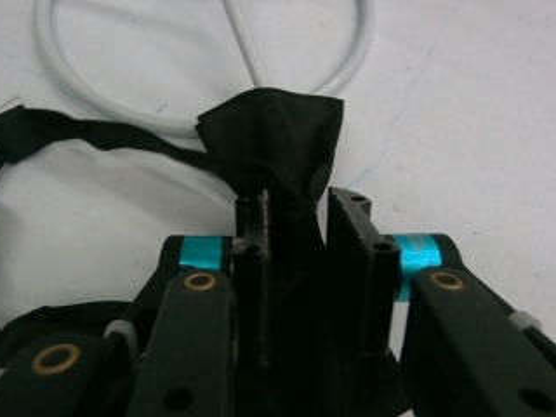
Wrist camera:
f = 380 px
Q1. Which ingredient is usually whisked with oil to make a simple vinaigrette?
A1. Vinegar

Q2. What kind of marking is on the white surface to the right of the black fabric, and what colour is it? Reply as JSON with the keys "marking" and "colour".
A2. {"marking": "thin line", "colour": "blue"}

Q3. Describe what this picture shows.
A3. A black gripper with teal bands has its two jaws on either side of a piece of black fabric on a white surface, with a pale cable looping behind it.

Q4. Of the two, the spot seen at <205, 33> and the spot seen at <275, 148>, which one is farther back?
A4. The spot seen at <205, 33>.

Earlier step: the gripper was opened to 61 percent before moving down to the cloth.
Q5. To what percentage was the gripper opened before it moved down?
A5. It was opened to 61 percent.

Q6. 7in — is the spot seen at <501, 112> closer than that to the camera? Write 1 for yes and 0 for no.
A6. 1

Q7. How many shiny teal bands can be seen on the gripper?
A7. Two bands

